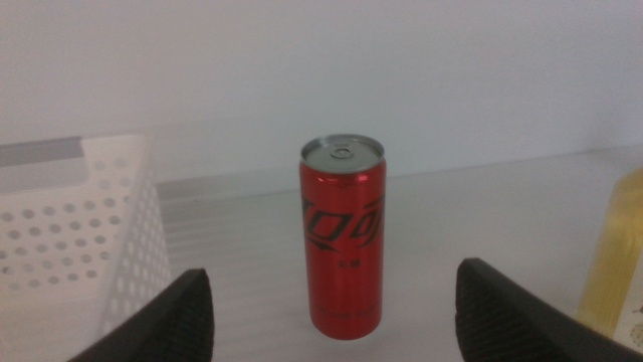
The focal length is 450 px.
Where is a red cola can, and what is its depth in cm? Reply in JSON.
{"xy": [343, 166], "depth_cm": 27.9}
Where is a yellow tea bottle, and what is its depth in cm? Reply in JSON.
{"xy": [610, 307], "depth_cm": 29.6}
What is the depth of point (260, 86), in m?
0.468
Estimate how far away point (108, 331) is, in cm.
20.3
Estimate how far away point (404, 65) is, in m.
0.485
